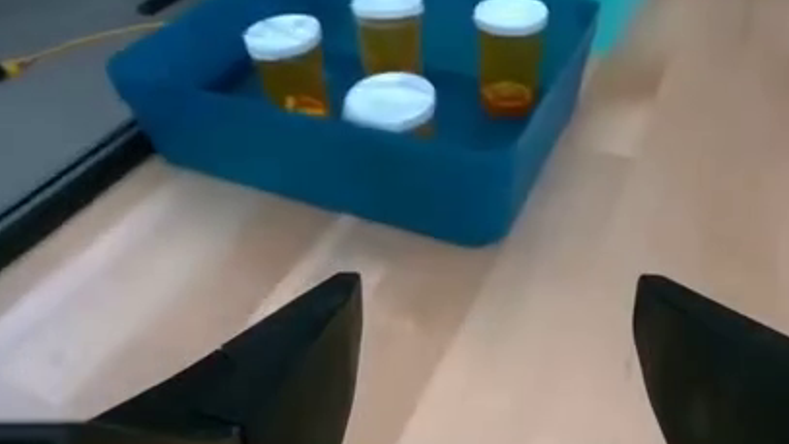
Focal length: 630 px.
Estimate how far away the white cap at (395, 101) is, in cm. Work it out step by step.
Actual size ≈ 4.4 cm
Edges: (346, 101), (435, 101)
Size in the image = 435 − 346 = 89 px
Depth = focal length × actual size / size in the image = 630 × 4.4 / 89 = 31.1 cm
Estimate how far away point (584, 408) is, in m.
0.256
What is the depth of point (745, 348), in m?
0.078
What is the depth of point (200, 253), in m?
0.334
